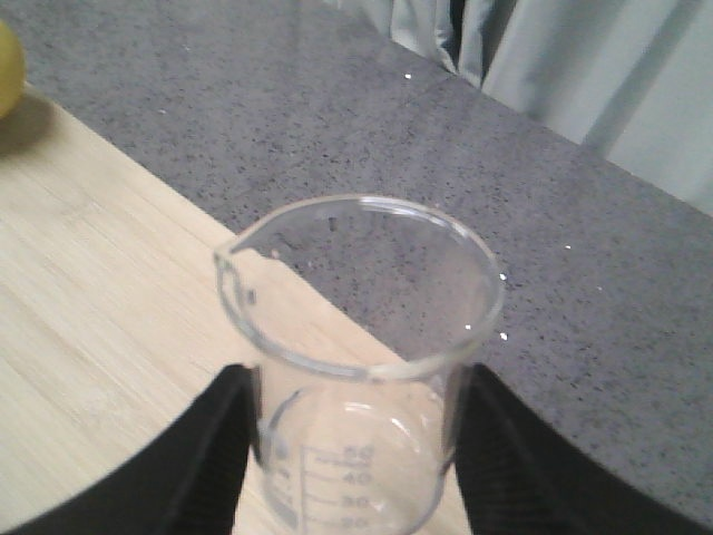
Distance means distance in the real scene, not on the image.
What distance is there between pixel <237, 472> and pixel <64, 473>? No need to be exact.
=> 5 inches.
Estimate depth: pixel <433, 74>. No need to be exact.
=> 21 inches.
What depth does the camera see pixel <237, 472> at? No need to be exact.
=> 4 inches.
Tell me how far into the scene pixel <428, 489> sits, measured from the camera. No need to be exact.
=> 5 inches.
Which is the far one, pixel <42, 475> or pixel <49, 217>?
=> Pixel <49, 217>.
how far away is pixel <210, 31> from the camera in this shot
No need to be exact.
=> 19 inches.
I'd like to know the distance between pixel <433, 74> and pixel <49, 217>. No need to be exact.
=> 15 inches.
